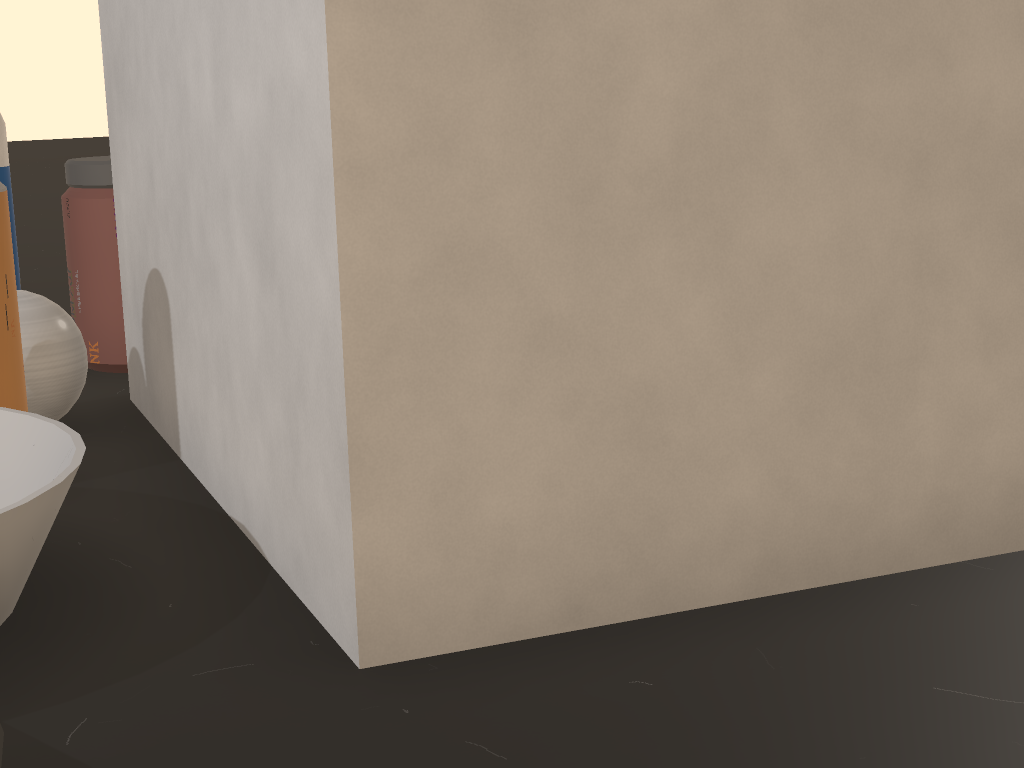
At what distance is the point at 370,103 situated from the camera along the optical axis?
1.243ft

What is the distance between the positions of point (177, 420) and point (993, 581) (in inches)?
13.47

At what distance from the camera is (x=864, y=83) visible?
43.4 cm

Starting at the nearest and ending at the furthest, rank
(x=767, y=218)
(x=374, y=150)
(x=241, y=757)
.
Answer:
(x=241, y=757)
(x=374, y=150)
(x=767, y=218)

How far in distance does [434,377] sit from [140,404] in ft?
1.226

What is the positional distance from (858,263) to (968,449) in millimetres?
74

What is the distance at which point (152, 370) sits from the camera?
0.689 metres

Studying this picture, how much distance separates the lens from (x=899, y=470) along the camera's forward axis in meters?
0.462

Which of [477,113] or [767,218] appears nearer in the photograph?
[477,113]

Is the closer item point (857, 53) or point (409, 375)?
point (409, 375)

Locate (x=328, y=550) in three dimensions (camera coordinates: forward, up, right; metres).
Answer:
(0.422, -0.047, -0.051)

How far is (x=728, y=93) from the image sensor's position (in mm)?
417

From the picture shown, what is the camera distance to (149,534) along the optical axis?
1.748 feet

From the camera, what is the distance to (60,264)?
138.3cm

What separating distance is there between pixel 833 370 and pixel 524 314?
0.102 meters

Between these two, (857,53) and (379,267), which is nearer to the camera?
(379,267)

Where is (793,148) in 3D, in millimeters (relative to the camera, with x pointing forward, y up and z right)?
(428, 67, 80)

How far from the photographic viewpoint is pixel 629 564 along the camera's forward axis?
1.414 feet

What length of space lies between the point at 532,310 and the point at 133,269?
358 millimetres

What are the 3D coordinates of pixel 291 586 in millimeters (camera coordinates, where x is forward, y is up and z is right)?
(470, -63, -69)

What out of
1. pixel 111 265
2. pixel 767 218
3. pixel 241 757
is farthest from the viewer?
pixel 111 265

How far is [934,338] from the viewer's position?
1.505ft

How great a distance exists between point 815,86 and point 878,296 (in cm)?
6.6
